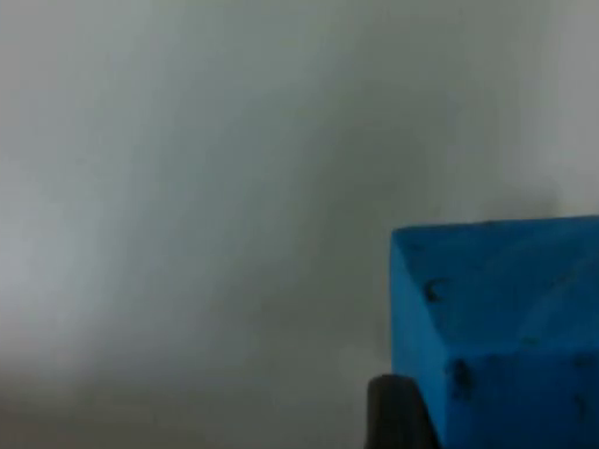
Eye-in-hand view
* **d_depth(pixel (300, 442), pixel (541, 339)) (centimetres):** 9.3
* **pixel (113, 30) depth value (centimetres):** 19.3
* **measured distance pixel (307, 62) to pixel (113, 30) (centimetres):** 5.3
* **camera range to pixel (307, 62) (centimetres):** 18.9
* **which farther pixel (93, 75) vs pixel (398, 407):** pixel (93, 75)
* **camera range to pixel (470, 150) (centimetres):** 18.5
